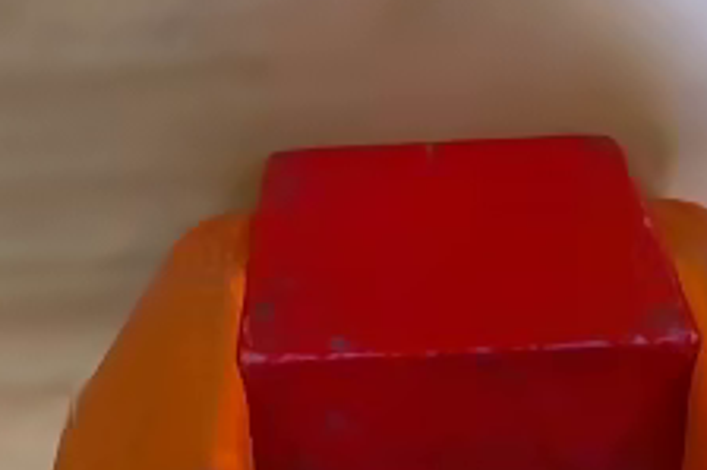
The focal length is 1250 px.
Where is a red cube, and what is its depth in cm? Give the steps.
Location: (459, 332)
Endpoints: (238, 366), (695, 350)
Size in the image = √((695 - 238)² + (366 - 350)²) = 457 px
Actual size ≈ 4.0 cm
Depth = focal length · actual size / size in the image = 1250 · 4.0 / 457 = 10.9 cm
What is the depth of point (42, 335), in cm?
15.8
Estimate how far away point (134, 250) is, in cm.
15.2
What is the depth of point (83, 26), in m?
0.137
